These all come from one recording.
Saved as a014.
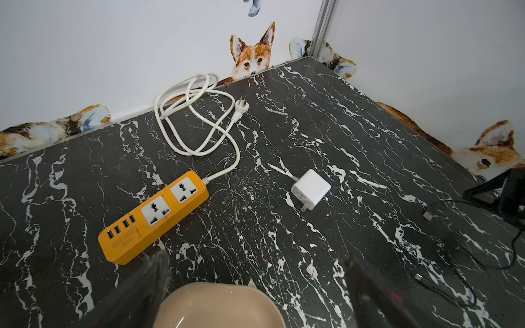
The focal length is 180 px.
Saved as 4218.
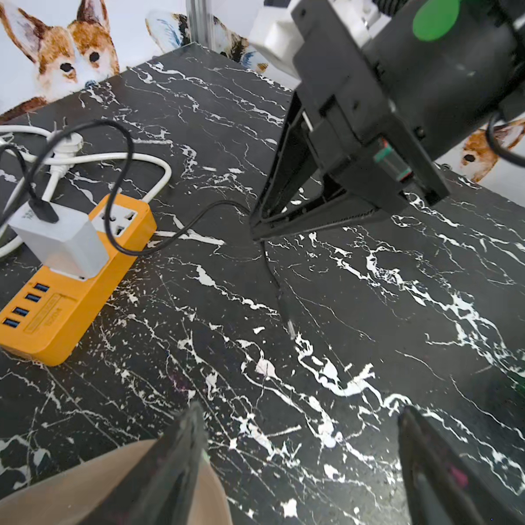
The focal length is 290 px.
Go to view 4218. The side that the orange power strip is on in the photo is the left.
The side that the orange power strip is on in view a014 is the left.
